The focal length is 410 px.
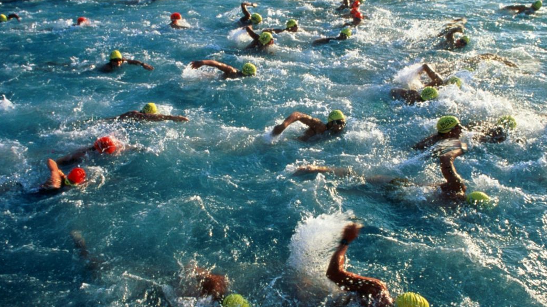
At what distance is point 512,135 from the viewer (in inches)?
334

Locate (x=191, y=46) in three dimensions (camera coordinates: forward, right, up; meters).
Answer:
(13.84, -2.80, 3.66)

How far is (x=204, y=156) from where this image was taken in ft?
27.4

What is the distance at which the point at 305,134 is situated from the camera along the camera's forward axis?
8.76 meters

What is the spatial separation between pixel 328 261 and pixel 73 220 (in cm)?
421

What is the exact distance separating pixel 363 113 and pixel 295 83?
2.33m

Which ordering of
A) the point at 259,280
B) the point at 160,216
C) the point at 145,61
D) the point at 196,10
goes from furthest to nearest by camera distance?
the point at 196,10, the point at 145,61, the point at 160,216, the point at 259,280

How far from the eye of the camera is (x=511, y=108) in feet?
31.6

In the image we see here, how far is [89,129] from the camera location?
30.1 ft

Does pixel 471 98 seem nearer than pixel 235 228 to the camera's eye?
No

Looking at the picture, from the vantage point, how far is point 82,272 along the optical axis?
5797 millimetres

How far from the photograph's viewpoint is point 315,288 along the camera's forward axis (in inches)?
215

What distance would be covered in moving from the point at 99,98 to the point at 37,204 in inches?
175

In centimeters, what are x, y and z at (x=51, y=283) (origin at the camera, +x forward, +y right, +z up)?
(566, -311, -181)

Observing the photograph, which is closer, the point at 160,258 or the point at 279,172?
the point at 160,258

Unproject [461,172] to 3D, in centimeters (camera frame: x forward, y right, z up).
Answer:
(760, 345, -35)

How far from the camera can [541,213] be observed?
21.9 ft

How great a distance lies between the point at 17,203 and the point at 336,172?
226 inches

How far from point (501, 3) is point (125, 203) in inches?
685

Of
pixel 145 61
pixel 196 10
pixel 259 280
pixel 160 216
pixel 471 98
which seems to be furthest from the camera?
pixel 196 10

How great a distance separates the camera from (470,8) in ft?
55.4

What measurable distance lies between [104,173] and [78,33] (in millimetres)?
9626

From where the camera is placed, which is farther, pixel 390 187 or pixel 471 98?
pixel 471 98
